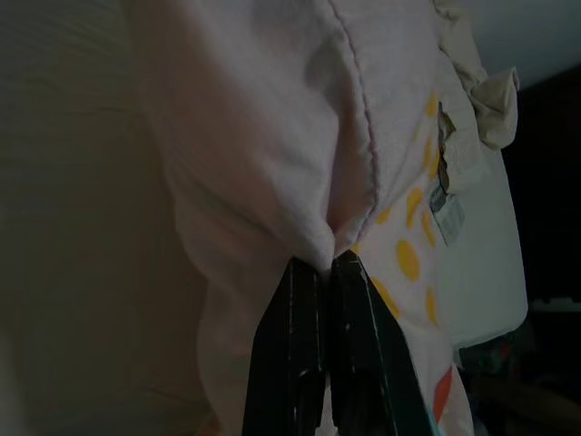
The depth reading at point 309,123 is 81 millimeters.
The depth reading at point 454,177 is 766 millimeters.
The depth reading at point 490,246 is 893 millimeters.
